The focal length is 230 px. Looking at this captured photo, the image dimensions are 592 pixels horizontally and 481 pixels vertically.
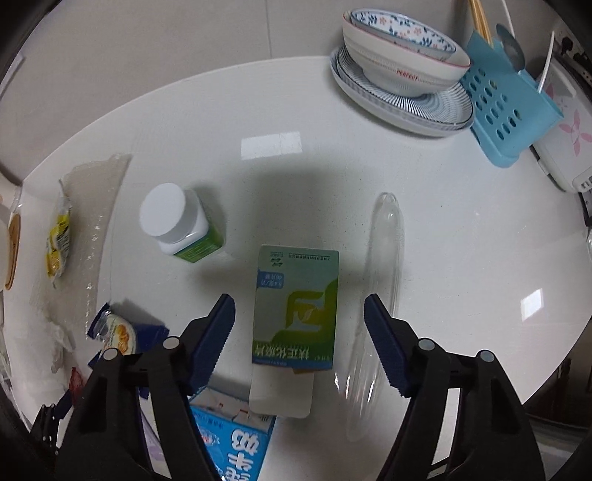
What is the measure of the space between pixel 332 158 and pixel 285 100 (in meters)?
0.098

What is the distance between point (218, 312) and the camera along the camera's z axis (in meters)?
0.093

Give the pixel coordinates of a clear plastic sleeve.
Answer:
(377, 289)

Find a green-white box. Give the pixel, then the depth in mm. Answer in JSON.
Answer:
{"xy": [296, 307], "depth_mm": 125}

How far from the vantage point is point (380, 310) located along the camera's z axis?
0.311 feet

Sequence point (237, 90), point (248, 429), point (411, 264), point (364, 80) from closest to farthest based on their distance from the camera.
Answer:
point (248, 429) → point (411, 264) → point (364, 80) → point (237, 90)

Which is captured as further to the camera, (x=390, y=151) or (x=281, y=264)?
(x=390, y=151)

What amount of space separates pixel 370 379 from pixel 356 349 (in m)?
0.031

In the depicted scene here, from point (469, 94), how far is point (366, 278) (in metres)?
0.288

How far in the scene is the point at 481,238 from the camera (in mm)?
183

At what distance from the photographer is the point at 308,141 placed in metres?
0.208

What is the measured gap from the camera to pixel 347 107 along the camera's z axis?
221mm

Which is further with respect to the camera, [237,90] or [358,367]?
[237,90]

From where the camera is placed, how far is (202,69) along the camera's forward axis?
0.238 metres

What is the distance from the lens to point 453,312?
0.165 meters

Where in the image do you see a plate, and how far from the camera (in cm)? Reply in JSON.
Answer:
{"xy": [430, 110], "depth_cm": 20.5}

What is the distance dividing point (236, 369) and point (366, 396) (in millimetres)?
107

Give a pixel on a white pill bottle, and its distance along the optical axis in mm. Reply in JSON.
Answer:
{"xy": [178, 222], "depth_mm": 118}

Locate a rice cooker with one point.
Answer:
(566,141)

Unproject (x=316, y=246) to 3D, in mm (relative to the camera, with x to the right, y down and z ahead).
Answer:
(12, 5, 181)

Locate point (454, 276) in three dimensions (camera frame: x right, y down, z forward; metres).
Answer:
(0.142, 0.032, 0.174)

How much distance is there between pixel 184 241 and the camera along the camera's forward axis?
5.31 inches

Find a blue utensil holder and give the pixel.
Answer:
(507,111)
